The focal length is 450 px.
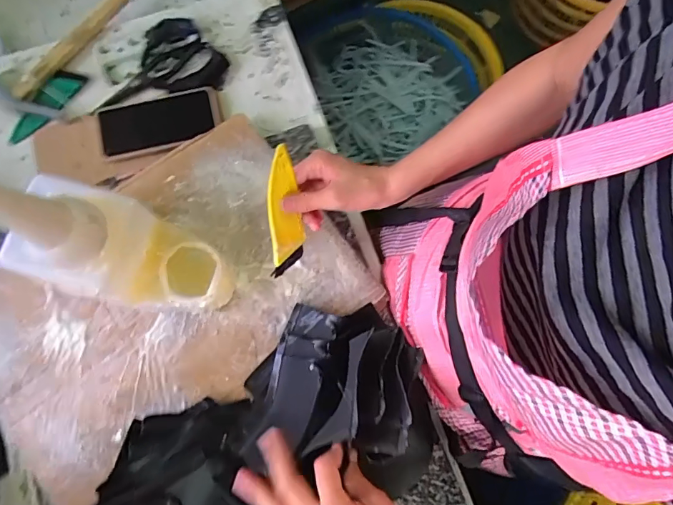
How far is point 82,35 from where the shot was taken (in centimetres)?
64.8

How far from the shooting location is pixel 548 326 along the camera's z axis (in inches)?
10.29

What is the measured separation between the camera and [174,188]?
0.583m

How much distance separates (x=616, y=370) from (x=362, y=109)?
1131 millimetres

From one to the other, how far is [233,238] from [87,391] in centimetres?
24.3

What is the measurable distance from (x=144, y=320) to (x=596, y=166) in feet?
1.602

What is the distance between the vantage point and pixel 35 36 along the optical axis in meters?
0.706

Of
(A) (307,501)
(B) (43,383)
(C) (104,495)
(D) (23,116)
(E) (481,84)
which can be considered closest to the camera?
(A) (307,501)

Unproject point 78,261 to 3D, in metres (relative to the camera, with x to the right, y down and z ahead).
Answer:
(-0.243, 0.008, 0.420)

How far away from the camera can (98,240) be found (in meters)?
0.428

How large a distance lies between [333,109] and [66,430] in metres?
1.030

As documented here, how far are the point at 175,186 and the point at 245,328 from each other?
20.7 centimetres

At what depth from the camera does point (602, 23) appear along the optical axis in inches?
15.28

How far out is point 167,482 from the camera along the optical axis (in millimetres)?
450

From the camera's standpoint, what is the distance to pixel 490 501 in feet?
2.810

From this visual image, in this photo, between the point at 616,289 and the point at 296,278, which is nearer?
the point at 616,289

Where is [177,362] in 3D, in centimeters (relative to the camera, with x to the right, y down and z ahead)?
(-19.0, 13.1, 53.5)

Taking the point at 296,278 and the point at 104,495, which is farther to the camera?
the point at 296,278

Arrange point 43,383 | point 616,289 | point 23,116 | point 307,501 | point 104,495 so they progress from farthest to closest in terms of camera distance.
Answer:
point 23,116 > point 43,383 > point 104,495 > point 307,501 > point 616,289

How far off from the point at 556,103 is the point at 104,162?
1.797 feet

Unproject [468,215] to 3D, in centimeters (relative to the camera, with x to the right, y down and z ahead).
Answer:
(12.6, -3.5, 43.7)

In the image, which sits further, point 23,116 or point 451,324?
point 23,116

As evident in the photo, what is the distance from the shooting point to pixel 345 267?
1.855 ft
